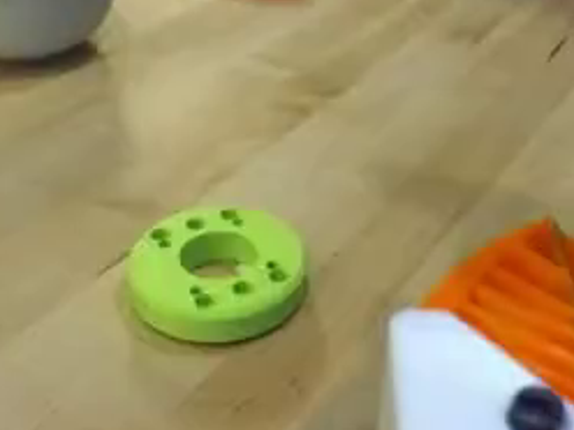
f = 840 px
### What's the range from the camera to the surface at (214,211)?
About 0.452 meters.

### What's the range from the camera to the white bowl at (12,17)?
About 0.581 meters.

### What's the range from the camera to the surface at (496,183)?
About 0.509 meters.

### What's the range from the camera to the surface at (170,352)?
About 0.398 meters.

### What's the range from the camera to the surface at (8,70)?
About 0.633 meters.

